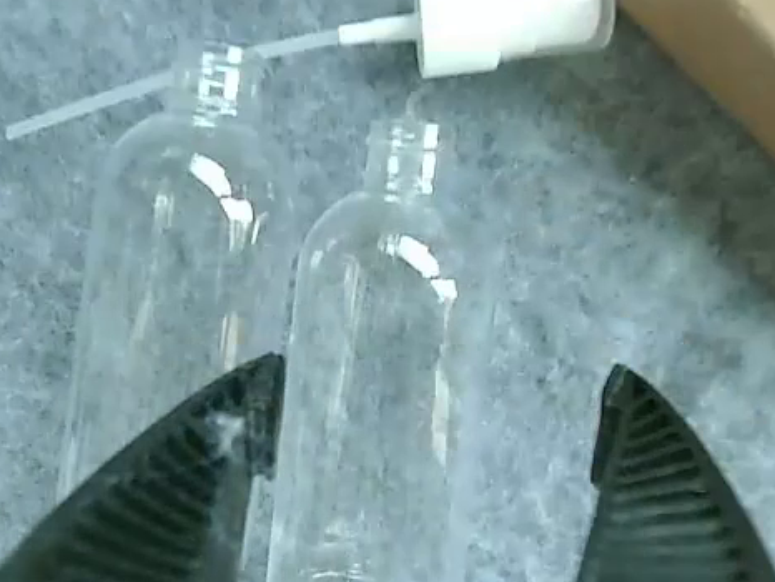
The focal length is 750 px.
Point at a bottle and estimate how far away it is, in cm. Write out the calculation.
Position in the image: (188, 255)
Endpoints: (87, 264), (287, 287)
Size in the image = √((287 - 87)² + (287 - 264)²) = 201 px
Actual size ≈ 4.8 cm
Distance from the camera = focal length · actual size / size in the image = 750 · 4.8 / 201 = 17.9 cm
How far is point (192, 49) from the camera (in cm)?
17.6
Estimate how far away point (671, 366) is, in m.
0.17
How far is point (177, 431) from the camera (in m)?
0.10
